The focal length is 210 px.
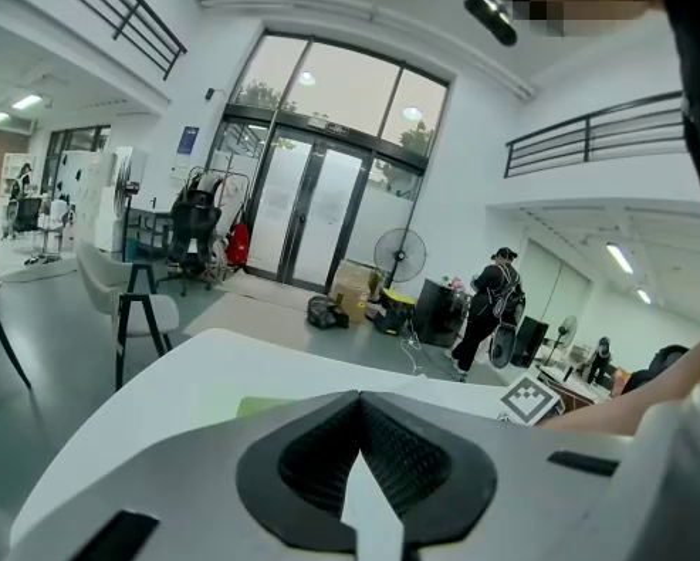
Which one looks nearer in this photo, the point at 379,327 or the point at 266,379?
the point at 266,379

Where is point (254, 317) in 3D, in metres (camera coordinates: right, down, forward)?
(-1.004, 0.384, 2.135)

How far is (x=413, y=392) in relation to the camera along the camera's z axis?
48.4 cm

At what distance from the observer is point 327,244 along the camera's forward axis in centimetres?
337.9

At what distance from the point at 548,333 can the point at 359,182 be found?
5460 mm

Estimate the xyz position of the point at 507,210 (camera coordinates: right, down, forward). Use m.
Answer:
(2.757, -1.252, 3.173)

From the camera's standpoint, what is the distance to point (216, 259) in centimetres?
270.3

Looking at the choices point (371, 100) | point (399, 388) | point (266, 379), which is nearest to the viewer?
point (266, 379)

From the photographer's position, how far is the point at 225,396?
0.32 metres

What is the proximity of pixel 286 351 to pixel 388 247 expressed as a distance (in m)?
2.70

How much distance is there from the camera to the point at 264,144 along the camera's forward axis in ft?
9.56

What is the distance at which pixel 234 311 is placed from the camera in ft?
6.87

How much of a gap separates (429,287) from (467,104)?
3.24m

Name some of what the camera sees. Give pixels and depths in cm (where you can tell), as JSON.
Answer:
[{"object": "table", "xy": [193, 382], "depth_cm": 31.7}, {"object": "person", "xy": [484, 304]}, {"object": "mat", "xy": [253, 405], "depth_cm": 26.8}, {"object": "standing fan", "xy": [395, 259], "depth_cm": 308.3}]

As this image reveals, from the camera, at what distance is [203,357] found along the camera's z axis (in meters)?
0.39

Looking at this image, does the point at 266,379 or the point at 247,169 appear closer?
the point at 266,379

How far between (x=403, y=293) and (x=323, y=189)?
2.08 m

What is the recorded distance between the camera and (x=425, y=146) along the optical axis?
3.19 m
